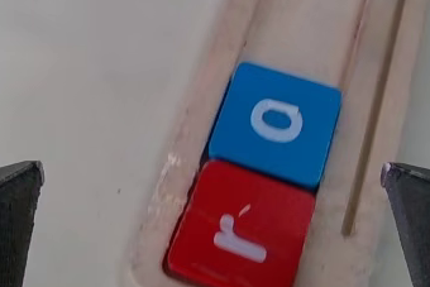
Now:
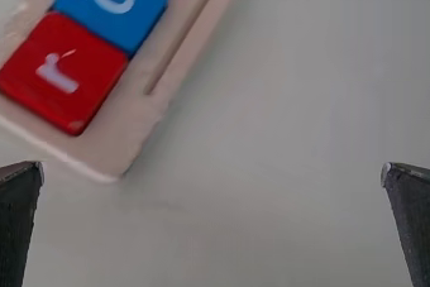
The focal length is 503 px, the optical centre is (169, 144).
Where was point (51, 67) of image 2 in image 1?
[228, 234]
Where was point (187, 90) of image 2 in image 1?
hidden
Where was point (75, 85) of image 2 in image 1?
[263, 250]
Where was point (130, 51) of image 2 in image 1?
[314, 185]
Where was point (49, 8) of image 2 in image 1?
[204, 154]
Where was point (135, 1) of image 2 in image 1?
[303, 120]
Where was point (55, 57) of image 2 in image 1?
[229, 219]
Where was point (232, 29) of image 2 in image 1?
[422, 120]
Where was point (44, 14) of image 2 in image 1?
[200, 164]
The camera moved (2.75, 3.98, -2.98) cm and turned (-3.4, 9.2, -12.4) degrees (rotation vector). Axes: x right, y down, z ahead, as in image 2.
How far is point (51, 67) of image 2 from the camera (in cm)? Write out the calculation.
In image 1: (228, 234)
Lens distortion: small
Corrected for the turn = (228, 234) rotated by (3.4, -9.2, 12.4) degrees = (130, 205)
Shift in y = 205 - 67 = 138 px
Pixels from centre = 205 - 144 = 61 px
Depth = (focal length * move down - pixels from centre * move ahead) / shift = (503 * 3.98 - 61 * (-2.98)) / 138 = (2001.94 - (-181.78)) / 138 = 2183.72 / 138 = 15.8 cm
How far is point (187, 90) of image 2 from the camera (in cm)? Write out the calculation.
In image 1: hidden, so can't triangulate
Depth by eye ≈ 17.3 cm
